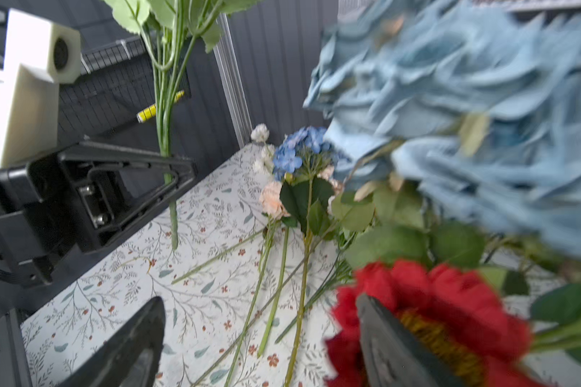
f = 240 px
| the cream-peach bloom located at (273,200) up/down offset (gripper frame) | Down: 18.9 cm |
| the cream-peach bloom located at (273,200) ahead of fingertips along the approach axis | 37.2 cm |
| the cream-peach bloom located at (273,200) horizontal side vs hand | Right |
